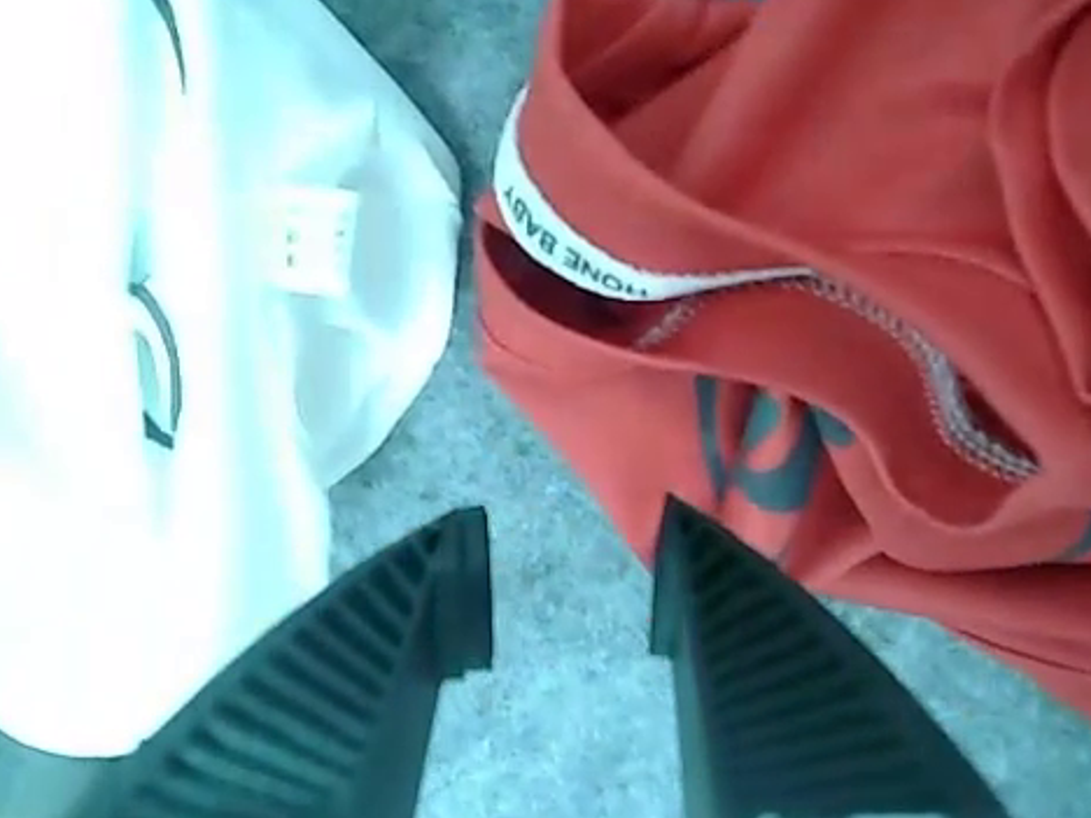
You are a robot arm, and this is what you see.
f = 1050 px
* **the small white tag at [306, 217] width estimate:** 12 millimetres
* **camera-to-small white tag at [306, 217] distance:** 140 millimetres
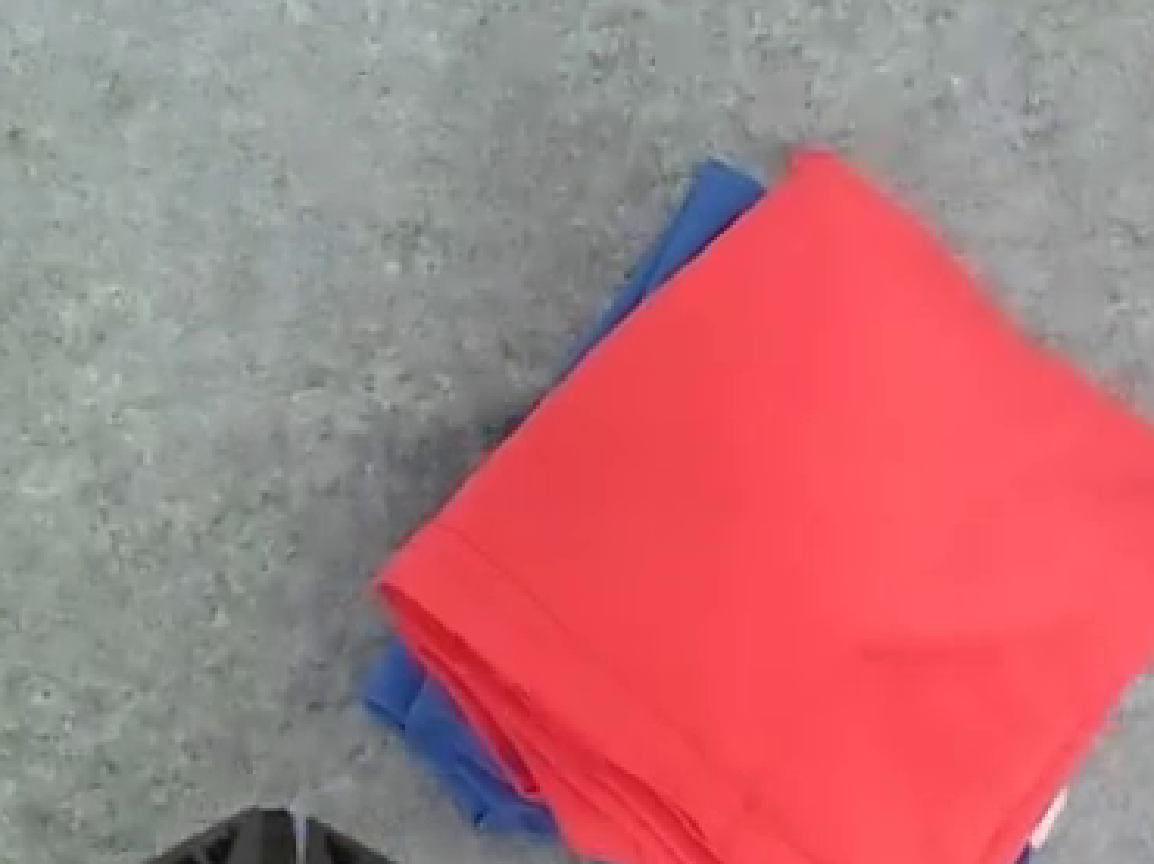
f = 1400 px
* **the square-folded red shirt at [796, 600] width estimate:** 143 millimetres
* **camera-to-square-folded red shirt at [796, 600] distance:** 309 millimetres
